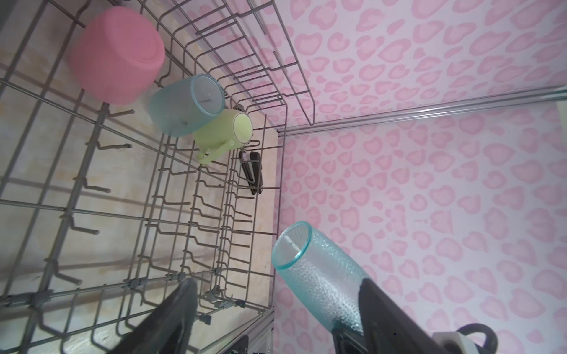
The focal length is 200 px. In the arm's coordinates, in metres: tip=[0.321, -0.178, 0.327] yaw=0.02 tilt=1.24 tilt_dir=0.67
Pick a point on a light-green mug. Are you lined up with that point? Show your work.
Light-green mug: at (225, 134)
Where the gripper would land if it went straight down: (6, 245)
Error right in the image ≈ 0.197 m
Error up in the image ≈ 0.164 m
Image right, in the arm's axes = (cos(yaw), sin(yaw)) = (cos(0.02), sin(0.02)) = (1.000, 0.020)
Image up, in the arm's axes = (-sin(yaw), cos(yaw)) = (-0.020, 1.000)
Move = error right · image right + error up · image up = 0.197 · (1.000, 0.020) + 0.164 · (-0.020, 1.000) = (0.194, 0.168) m
New position = tip + move = (0.321, -0.178) + (0.194, 0.168) = (0.515, -0.010) m
Distance to move = √(0.194² + 0.168²) = 0.257 m
Lined up (within 0.02 m)? 0.257 ≥ 0.02, so no
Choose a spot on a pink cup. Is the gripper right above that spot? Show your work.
Pink cup: at (117, 57)
Where the gripper would land if it went straight down: (6, 245)
Error right in the image ≈ 0.018 m
Error up in the image ≈ 0.186 m
Image right, in the arm's axes = (cos(yaw), sin(yaw)) = (cos(0.02), sin(0.02)) = (1.000, 0.020)
Image up, in the arm's axes = (-sin(yaw), cos(yaw)) = (-0.020, 1.000)
Move = error right · image right + error up · image up = 0.018 · (1.000, 0.020) + 0.186 · (-0.020, 1.000) = (0.014, 0.186) m
New position = tip + move = (0.321, -0.178) + (0.014, 0.186) = (0.335, 0.008) m
Distance to move = √(0.014² + 0.186²) = 0.187 m
Lined up (within 0.02 m)? 0.187 ≥ 0.02, so no
